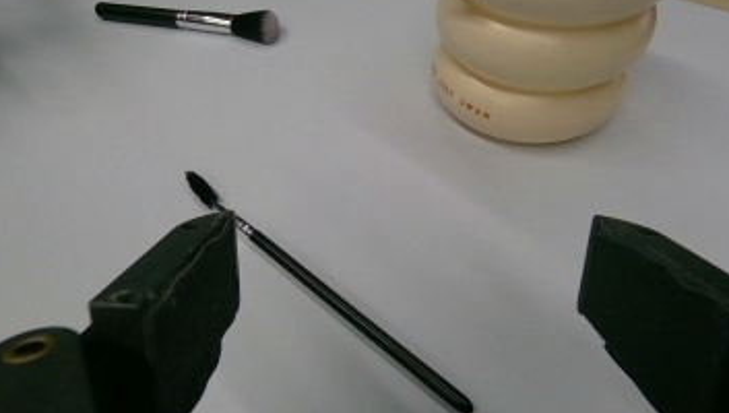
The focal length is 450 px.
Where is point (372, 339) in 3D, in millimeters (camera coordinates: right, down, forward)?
(3, 51, 171)

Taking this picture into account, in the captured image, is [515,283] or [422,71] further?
[422,71]

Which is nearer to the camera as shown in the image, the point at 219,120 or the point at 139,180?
the point at 139,180

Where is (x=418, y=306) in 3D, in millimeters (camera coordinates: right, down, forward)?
(21, 40, 179)

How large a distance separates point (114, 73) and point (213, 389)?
0.773 feet

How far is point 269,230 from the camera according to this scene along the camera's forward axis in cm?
20.8

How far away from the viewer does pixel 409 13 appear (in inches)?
12.80

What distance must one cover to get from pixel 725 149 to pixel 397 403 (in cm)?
20.7

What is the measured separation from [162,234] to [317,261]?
0.077 metres

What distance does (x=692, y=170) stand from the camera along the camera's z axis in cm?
21.6

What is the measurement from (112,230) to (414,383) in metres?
0.157

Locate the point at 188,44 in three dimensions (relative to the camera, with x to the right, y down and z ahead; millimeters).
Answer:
(-125, -115, 316)

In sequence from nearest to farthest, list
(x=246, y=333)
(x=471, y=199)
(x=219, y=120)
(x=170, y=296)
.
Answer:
1. (x=170, y=296)
2. (x=246, y=333)
3. (x=471, y=199)
4. (x=219, y=120)

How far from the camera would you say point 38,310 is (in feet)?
0.618

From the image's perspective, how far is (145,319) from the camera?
2.46 inches

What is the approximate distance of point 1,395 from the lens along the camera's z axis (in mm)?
53

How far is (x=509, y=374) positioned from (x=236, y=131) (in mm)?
186

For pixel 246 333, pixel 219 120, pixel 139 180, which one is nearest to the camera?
pixel 246 333

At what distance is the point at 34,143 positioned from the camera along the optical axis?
0.844 feet

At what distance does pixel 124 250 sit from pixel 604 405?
20.5 cm

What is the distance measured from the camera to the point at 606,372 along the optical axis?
0.521ft

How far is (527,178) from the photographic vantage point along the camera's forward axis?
8.59 inches
